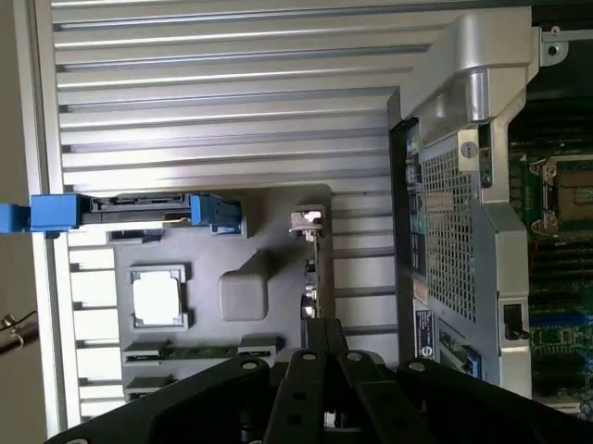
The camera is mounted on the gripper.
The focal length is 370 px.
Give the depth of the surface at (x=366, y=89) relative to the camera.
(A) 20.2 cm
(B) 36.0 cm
B
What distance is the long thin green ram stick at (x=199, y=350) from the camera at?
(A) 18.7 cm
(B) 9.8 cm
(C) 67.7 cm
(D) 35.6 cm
D
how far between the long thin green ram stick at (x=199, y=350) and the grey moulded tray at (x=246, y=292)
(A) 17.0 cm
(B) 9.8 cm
A
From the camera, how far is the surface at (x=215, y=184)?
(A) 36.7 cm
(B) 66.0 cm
A
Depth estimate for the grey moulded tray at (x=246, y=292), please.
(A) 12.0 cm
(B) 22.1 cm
B
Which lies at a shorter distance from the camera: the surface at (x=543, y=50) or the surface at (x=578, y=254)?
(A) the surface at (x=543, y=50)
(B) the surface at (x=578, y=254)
A
